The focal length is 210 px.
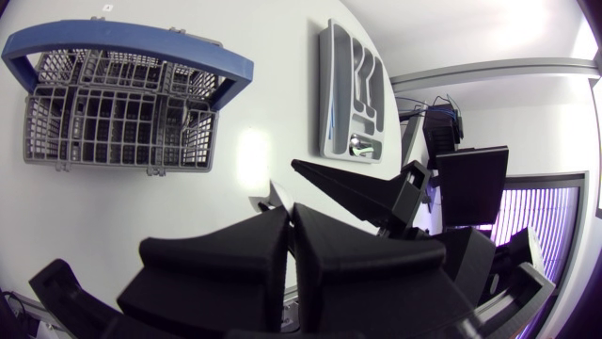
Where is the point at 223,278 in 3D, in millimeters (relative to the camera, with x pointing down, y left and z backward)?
(26, 14, -37)

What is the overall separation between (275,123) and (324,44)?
0.834 ft

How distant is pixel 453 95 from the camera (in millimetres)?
1291

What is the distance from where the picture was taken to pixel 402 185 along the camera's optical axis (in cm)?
13.3

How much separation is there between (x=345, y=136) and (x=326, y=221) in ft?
1.49

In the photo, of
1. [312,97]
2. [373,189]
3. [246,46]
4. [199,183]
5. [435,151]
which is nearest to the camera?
[373,189]

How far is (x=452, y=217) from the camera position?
1.14 m

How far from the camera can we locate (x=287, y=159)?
42.7cm

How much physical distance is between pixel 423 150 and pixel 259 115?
3.729ft

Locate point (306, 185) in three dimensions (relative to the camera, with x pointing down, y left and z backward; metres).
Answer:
(0.068, -0.030, -0.460)

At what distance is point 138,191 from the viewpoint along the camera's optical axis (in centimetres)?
24.5

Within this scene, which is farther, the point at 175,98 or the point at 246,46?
the point at 246,46

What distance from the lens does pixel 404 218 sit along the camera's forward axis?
0.13 meters

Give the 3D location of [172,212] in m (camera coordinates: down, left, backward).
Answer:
(0.088, 0.181, -0.277)

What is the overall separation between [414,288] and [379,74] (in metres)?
0.73

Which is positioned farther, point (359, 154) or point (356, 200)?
point (359, 154)

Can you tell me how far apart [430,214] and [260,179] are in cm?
142.1

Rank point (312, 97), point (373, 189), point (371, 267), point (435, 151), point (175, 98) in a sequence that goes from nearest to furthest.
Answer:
point (371, 267)
point (373, 189)
point (175, 98)
point (312, 97)
point (435, 151)

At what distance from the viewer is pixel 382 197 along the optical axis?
0.428ft

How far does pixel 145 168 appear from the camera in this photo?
0.16 m

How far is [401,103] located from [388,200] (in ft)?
4.69

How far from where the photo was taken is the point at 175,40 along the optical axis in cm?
9.5
